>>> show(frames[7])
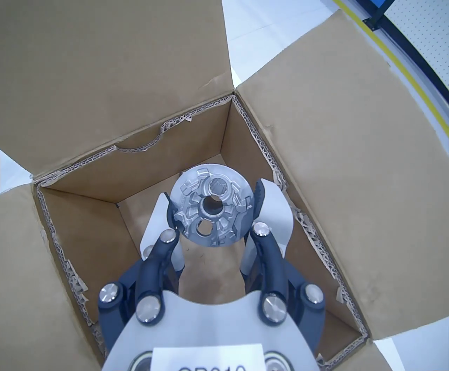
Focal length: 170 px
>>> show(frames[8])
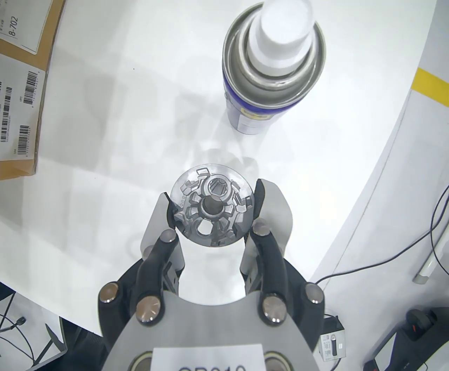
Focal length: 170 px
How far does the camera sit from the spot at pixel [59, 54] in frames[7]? 4.1 inches
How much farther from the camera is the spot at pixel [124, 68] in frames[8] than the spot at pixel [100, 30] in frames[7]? 2.2 inches
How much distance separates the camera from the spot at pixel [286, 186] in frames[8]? 7.0 inches
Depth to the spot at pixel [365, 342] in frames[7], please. 6.2 inches
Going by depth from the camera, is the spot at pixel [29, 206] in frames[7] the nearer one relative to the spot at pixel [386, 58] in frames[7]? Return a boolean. True
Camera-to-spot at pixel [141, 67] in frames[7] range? 5.3 inches
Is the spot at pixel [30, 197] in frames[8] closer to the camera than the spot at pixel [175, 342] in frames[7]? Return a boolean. False
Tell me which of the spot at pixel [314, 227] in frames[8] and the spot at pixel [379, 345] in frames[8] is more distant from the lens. The spot at pixel [379, 345] in frames[8]
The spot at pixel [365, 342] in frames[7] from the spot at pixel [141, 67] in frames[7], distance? 13.1 inches
